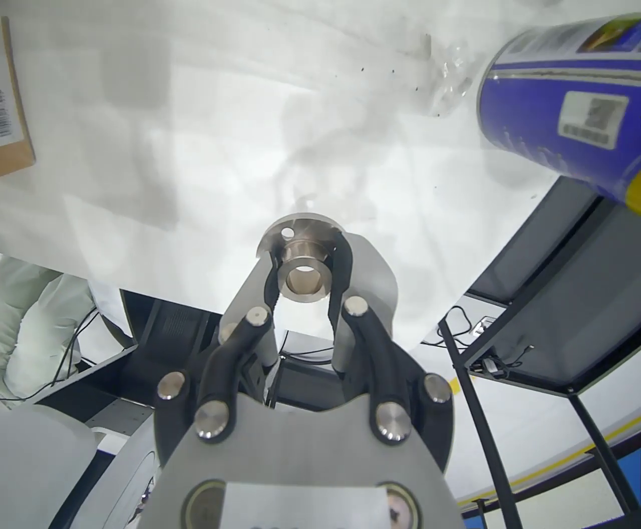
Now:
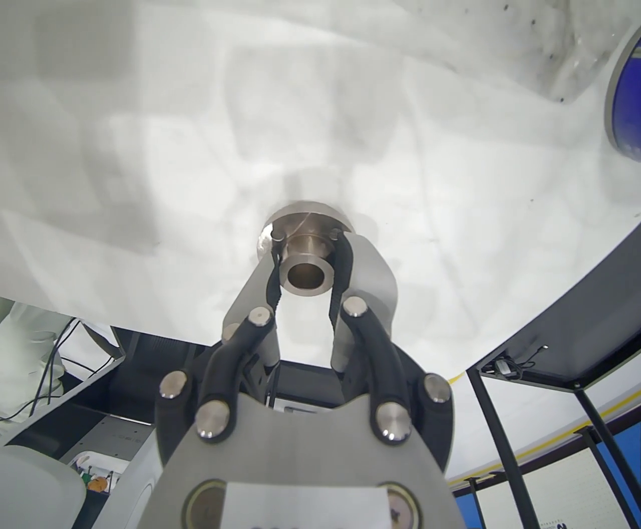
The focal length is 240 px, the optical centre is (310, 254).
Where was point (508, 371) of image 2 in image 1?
[495, 370]
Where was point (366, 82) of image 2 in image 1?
[312, 110]
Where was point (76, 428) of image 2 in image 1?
[89, 405]
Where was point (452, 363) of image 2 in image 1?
[412, 332]
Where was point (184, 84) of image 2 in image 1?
[200, 112]
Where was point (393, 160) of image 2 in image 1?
[336, 160]
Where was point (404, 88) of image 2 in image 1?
[336, 113]
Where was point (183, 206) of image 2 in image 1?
[197, 193]
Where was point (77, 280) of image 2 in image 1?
[113, 252]
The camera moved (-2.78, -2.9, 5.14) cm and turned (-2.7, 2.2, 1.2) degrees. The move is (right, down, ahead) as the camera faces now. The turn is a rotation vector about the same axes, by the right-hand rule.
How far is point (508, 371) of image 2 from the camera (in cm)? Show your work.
Match in image 1: (495, 370)
Lens distortion: too large to triangulate
Depth by eye ≈ 51.5 cm
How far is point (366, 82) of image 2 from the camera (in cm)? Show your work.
Match in image 1: (312, 110)
Lens distortion: too large to triangulate
Depth by eye ≈ 8.9 cm
